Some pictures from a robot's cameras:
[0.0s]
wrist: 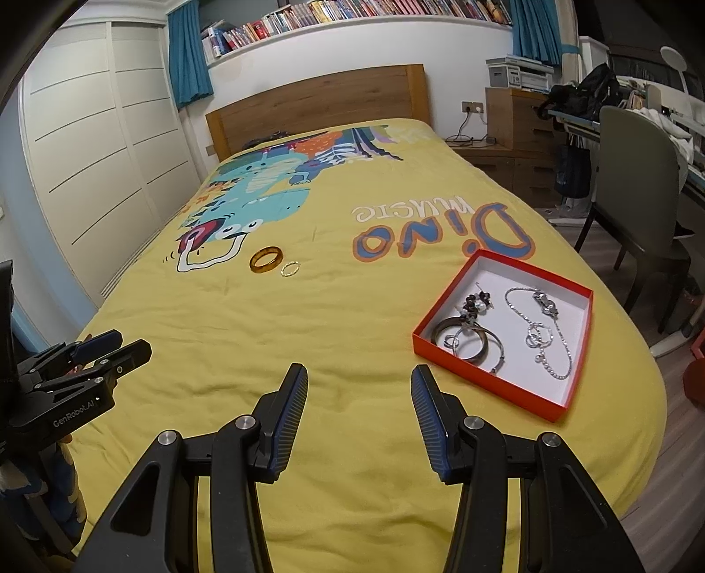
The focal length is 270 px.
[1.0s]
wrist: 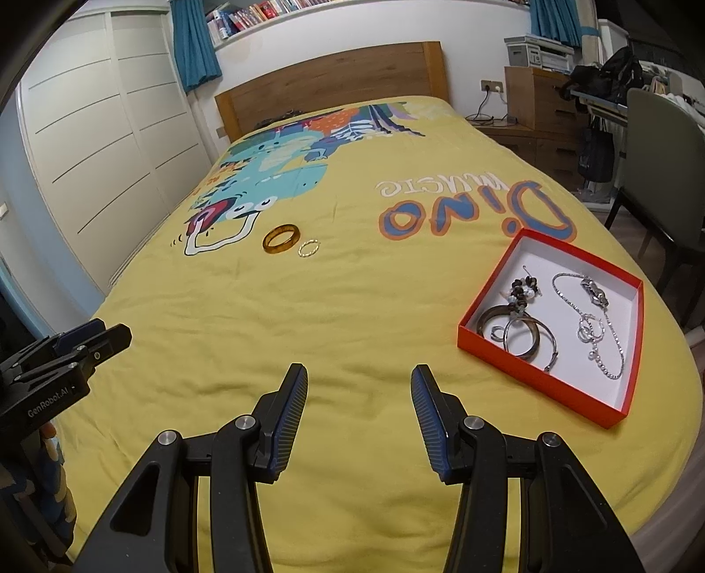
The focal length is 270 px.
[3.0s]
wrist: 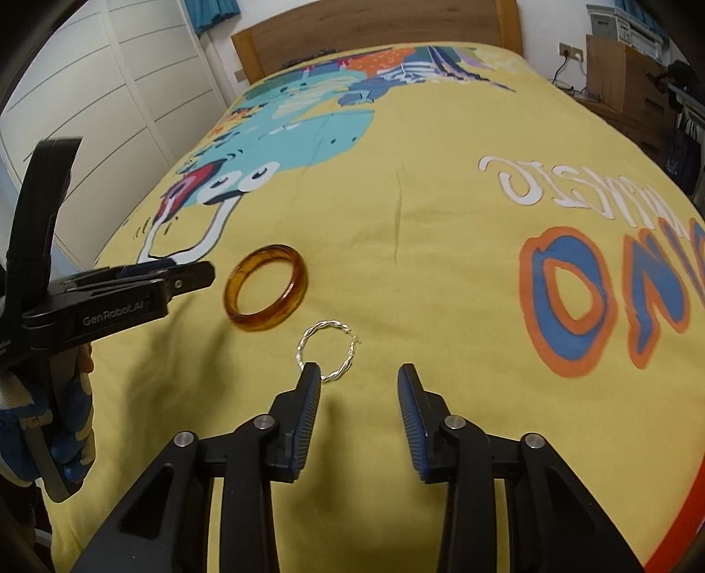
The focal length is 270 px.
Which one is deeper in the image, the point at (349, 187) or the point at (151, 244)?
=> point at (151, 244)
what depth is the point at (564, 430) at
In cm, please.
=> 10.1
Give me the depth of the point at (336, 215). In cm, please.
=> 23.2
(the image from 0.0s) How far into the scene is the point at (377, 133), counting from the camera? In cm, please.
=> 125.4
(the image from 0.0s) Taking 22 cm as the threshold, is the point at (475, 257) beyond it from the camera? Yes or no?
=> Yes.
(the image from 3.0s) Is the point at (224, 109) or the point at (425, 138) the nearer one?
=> point at (425, 138)
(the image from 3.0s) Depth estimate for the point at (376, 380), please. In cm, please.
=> 14.5
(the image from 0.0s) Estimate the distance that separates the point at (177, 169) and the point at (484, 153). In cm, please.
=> 211.6
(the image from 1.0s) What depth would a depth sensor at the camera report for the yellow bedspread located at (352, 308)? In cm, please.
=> 33.8
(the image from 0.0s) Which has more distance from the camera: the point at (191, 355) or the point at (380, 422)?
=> point at (191, 355)
